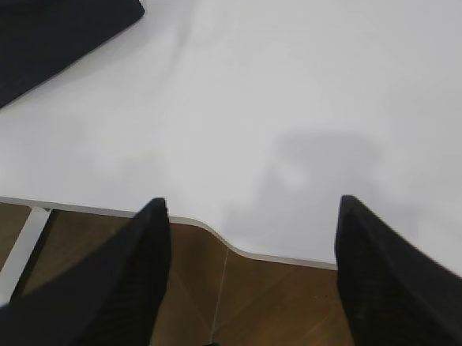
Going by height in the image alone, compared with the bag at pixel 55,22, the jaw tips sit lower.
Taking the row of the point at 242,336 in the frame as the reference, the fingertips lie above it.
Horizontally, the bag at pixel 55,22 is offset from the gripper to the left.
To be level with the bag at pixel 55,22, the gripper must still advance 14.4 inches.
